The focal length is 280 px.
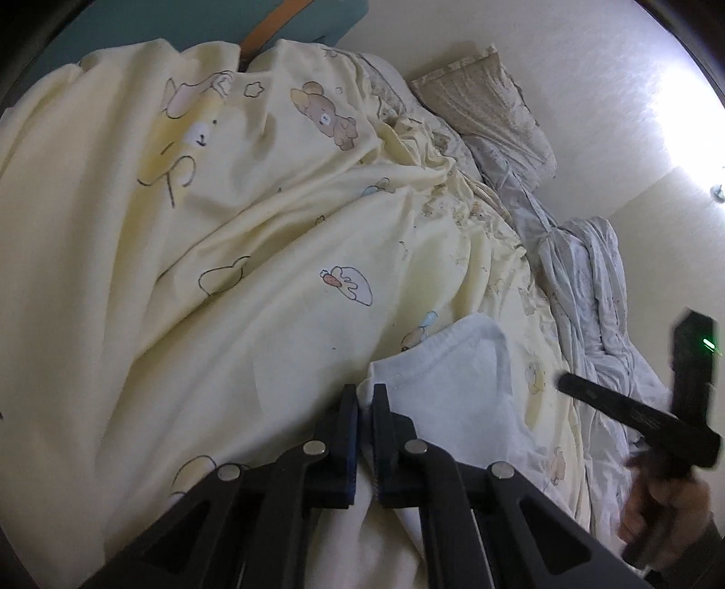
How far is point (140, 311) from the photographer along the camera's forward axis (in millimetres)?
69

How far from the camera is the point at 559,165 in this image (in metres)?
0.890

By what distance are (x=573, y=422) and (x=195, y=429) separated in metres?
0.526

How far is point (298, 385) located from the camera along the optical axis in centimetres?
10.5

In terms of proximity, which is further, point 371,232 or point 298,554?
point 371,232

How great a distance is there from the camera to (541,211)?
66.2 centimetres

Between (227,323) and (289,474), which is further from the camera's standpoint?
(227,323)

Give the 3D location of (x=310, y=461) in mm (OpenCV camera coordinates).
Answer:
(-15, 42, 72)

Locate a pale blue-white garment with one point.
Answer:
(457,384)

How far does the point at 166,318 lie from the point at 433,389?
0.139m

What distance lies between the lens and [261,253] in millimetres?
125

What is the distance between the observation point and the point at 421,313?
0.186 m

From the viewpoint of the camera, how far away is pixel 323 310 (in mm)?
127

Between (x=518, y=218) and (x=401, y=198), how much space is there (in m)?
0.610

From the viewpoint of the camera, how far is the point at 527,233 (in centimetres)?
64.0

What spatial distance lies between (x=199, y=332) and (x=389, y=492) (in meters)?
0.080

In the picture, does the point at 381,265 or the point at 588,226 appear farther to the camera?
the point at 588,226

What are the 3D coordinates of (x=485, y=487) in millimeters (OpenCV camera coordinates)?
(35, 49, 64)
